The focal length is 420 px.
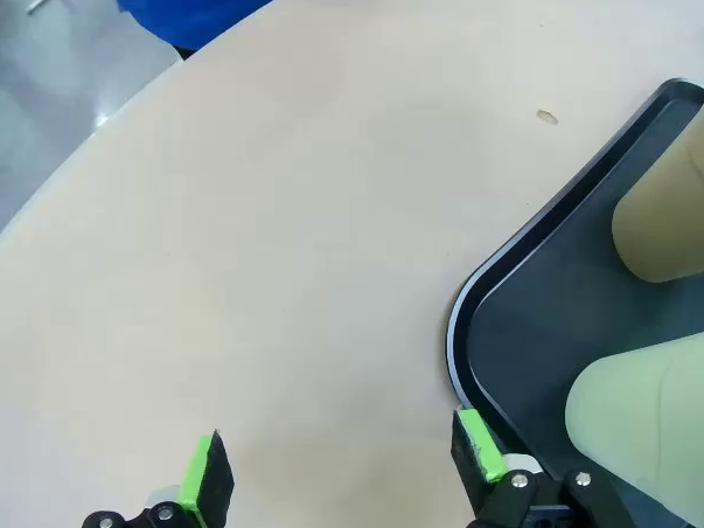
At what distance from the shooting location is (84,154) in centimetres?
28.2

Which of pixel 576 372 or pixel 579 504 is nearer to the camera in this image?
pixel 579 504

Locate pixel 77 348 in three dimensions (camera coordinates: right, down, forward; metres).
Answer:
(-0.189, 0.057, 0.246)

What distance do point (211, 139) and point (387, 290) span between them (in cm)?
15.8

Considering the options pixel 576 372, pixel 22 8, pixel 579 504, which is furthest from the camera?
pixel 22 8

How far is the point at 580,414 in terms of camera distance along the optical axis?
19.2 centimetres

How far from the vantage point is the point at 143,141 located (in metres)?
0.280

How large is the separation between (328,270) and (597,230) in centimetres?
17.1

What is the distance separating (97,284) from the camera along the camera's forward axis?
0.838ft

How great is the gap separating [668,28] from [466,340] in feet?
1.259

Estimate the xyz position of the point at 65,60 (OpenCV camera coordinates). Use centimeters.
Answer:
(-121.7, -89.1, 137.7)

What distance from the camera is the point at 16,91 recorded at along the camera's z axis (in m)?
1.337

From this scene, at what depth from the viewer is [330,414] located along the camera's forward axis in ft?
0.751

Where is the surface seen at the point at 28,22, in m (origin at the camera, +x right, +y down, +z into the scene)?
(-1.527, -1.175, 1.349)

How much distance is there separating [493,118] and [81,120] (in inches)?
62.73

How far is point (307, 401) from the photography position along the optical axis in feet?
0.759

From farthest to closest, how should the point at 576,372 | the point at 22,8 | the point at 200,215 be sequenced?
the point at 22,8 > the point at 200,215 > the point at 576,372

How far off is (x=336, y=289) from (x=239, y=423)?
9.8 centimetres

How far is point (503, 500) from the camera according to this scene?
0.083 metres

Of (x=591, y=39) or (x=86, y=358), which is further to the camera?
(x=591, y=39)

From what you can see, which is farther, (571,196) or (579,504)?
(571,196)

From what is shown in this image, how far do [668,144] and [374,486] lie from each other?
31.9cm

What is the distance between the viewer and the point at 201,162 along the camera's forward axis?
27.1 centimetres
